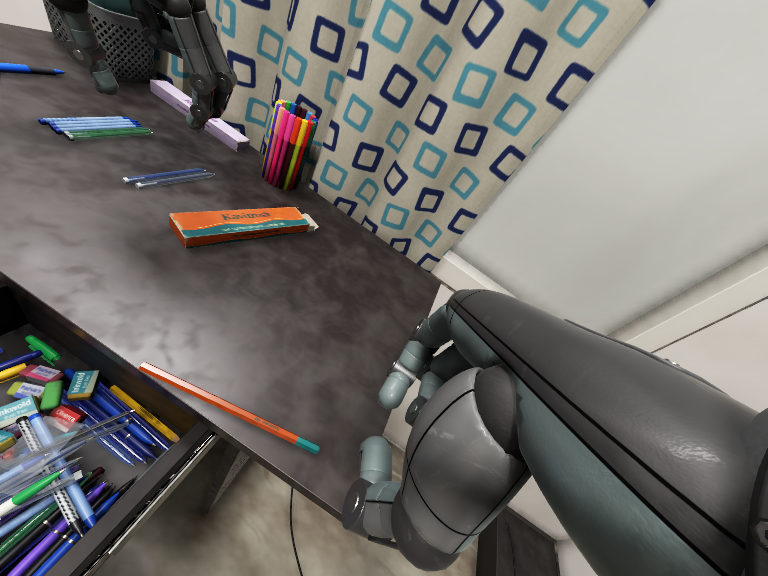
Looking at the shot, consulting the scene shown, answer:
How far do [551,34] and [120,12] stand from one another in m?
0.698

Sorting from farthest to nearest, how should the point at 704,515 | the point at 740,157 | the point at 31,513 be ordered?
1. the point at 740,157
2. the point at 31,513
3. the point at 704,515

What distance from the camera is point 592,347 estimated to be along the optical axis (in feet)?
0.227

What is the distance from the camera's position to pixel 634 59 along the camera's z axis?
0.417m

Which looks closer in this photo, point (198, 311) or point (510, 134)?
point (198, 311)

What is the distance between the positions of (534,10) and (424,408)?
521mm

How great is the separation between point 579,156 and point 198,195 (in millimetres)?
642

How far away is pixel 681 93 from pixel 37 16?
1394 mm

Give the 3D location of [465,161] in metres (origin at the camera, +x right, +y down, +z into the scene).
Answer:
(0.148, -0.230, 0.506)

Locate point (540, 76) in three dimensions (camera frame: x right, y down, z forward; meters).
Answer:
(0.235, -0.317, 0.417)

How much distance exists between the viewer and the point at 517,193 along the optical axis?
0.560 meters

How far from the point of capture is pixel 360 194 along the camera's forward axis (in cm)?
60.2

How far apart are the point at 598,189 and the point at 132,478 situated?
0.784m

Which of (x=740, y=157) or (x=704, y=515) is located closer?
(x=704, y=515)

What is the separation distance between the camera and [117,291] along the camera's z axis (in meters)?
0.280

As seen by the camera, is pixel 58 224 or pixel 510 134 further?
pixel 510 134

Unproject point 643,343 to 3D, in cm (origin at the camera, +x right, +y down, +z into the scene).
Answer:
(53.6, 11.5, 57.4)

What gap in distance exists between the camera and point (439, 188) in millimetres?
537

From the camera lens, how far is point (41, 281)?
255mm

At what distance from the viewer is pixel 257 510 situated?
784 mm

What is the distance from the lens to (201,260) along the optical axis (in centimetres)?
35.0

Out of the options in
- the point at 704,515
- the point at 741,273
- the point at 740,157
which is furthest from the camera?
the point at 741,273

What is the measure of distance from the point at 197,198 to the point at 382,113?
0.334 metres
